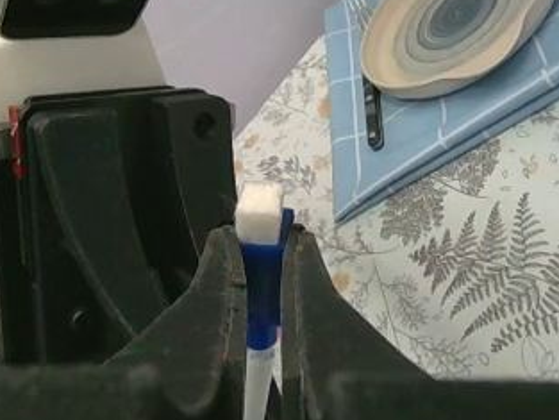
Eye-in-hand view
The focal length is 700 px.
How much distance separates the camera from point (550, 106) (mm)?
Approximately 464 millimeters
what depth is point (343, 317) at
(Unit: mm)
Approximately 98 millimeters
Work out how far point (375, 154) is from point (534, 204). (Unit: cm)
Approximately 15.9 centimeters
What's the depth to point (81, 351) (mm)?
Approximately 207 millimeters
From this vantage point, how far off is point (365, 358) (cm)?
Approximately 8.4 centimeters
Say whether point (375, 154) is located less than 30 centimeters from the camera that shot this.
Nope
